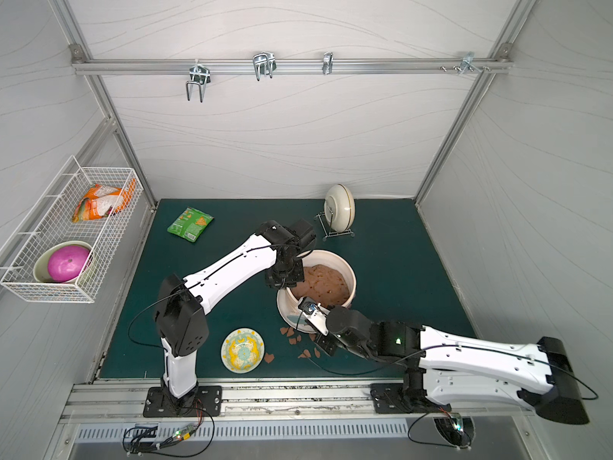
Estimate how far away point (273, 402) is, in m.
0.76
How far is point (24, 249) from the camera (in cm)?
59.2
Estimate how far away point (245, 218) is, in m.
1.16
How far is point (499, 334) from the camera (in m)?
0.84
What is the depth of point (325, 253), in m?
0.87
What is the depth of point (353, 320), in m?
0.52
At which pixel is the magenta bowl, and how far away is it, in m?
(66, 262), 0.579 m
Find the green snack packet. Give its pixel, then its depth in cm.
(190, 225), 111.4 cm
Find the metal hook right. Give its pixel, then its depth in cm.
(467, 61), 78.3 cm
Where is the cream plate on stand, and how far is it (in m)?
(339, 206), 0.990 m
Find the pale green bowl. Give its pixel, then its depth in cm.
(41, 273), 58.4 cm
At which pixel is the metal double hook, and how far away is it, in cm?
(199, 74), 79.6 cm
